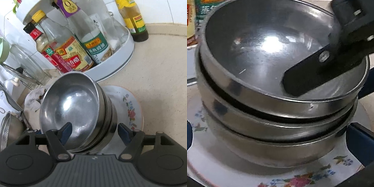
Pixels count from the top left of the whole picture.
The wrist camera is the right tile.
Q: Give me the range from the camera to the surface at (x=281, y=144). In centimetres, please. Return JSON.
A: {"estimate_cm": 12.8}
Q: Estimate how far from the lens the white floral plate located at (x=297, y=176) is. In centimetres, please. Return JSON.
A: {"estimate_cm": 17.1}
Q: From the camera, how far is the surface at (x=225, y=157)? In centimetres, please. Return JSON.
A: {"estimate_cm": 18.1}
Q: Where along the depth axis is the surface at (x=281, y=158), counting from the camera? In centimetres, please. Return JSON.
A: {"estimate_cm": 13.6}
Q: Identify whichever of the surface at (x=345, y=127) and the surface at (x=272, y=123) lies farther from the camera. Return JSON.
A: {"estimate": "surface at (x=345, y=127)"}
